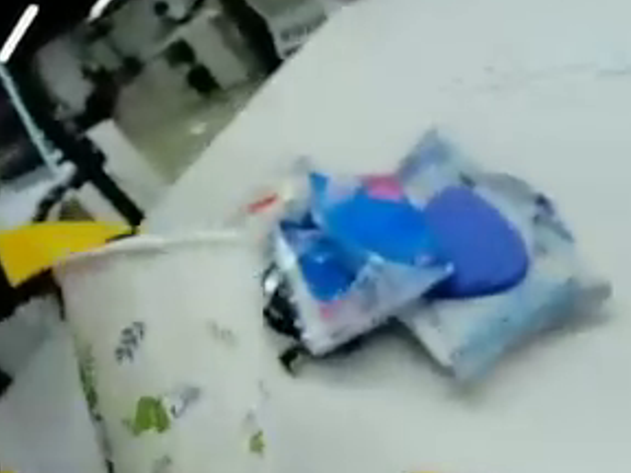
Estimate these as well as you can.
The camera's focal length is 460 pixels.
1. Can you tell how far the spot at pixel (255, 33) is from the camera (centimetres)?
Approx. 367.3 centimetres.
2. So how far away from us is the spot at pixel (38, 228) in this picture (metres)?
Approx. 0.137 metres.
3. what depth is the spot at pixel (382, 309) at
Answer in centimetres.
Approx. 26.5 centimetres.
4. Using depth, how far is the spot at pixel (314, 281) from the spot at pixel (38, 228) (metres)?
Approx. 0.211 metres.
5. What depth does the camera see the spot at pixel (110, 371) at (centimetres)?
Approx. 10.9 centimetres.
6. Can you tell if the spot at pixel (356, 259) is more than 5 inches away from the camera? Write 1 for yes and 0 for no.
1
